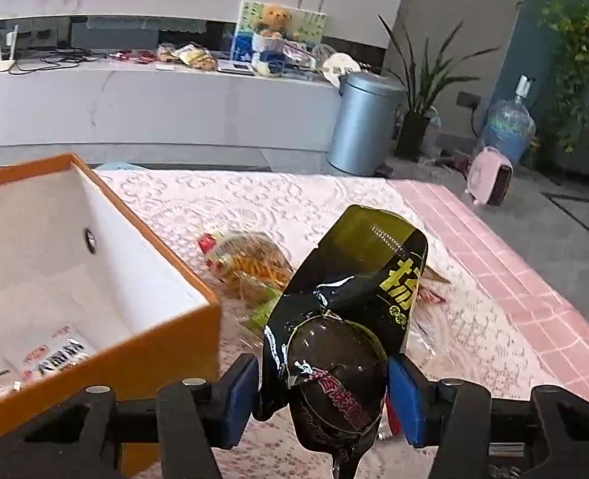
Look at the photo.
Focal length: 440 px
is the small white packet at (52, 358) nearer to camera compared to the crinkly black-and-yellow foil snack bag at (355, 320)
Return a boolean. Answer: False
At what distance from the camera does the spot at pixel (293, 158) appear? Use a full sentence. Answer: In this image, the depth of the spot at pixel (293, 158) is roughly 184 centimetres.
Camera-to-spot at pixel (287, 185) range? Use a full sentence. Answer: The spot at pixel (287, 185) has a depth from the camera of 63 centimetres.
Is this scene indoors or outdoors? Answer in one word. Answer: Indoors
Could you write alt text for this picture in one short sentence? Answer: A gripper with blue-tipped fingers holds up a shiny dark packet beside an open box on a patterned tablecloth.
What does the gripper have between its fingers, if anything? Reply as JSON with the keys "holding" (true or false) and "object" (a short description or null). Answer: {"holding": true, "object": "shiny dark plastic packet with yellow lettering"}
